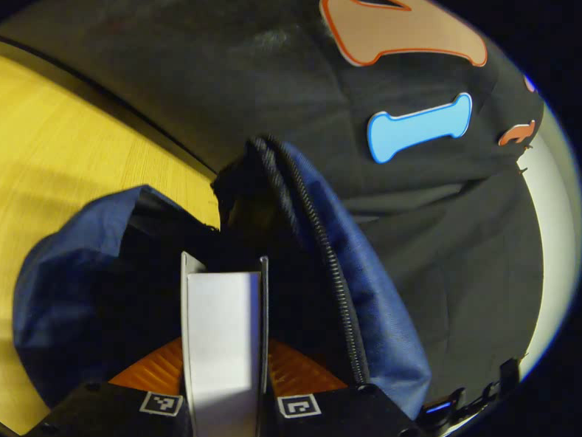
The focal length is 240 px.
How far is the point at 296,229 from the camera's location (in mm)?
109

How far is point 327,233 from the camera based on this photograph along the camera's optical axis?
0.107 metres

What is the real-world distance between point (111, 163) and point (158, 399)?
0.276 metres

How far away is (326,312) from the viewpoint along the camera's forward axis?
9.8 cm

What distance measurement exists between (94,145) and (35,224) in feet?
0.462

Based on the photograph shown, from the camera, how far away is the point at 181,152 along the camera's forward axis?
35.3 cm

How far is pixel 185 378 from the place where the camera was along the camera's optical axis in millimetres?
67

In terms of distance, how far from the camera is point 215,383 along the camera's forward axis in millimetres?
72

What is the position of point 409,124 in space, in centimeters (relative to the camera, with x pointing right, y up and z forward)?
(22.9, 19.5, 36.7)

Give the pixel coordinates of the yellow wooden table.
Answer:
(3, 178)

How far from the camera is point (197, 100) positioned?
0.798ft

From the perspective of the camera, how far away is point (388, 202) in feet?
2.074

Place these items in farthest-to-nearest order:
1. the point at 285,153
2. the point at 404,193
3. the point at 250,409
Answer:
the point at 404,193, the point at 285,153, the point at 250,409

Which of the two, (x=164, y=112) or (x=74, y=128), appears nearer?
(x=74, y=128)

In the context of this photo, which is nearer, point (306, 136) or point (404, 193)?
point (306, 136)

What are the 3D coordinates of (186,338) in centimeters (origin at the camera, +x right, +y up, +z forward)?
(-4.0, -5.6, 7.8)

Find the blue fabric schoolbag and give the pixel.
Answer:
(84, 274)

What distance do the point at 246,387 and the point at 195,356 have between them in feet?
0.092

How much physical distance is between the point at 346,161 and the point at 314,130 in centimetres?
11.9
